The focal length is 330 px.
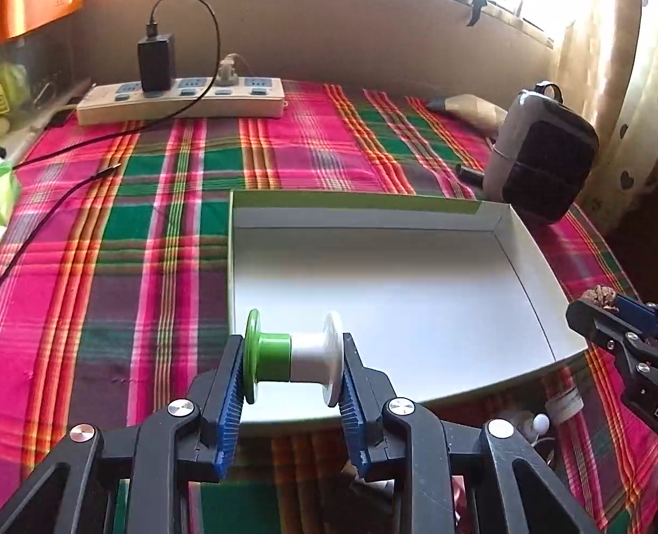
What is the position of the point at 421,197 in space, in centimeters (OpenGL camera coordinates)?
(7.1, 5.2, -24.3)

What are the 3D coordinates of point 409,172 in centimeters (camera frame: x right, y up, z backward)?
(8.5, 9.7, -32.8)

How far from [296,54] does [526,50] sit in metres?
0.475

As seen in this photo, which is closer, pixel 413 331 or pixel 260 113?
pixel 413 331

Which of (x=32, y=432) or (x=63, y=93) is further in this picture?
(x=63, y=93)

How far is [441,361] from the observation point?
7.78 inches

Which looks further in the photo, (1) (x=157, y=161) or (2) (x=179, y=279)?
(1) (x=157, y=161)

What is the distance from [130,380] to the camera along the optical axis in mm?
149

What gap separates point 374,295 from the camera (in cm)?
21.8

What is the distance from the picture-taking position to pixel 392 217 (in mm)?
252

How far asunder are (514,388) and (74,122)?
1.714ft

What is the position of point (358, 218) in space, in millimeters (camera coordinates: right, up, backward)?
(22, 36, -247)

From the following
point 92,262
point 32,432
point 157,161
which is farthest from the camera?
point 157,161

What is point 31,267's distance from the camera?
169 millimetres

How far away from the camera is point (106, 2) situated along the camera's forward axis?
0.307 m

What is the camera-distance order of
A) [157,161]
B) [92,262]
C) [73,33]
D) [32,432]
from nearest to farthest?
1. [32,432]
2. [92,262]
3. [157,161]
4. [73,33]

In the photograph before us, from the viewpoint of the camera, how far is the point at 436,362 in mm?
197

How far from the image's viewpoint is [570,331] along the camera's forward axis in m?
0.198

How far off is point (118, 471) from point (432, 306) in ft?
0.677

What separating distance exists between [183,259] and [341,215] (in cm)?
11.6

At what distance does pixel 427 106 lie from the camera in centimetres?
48.1

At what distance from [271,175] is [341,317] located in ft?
0.477

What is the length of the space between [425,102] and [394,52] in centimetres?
10.8
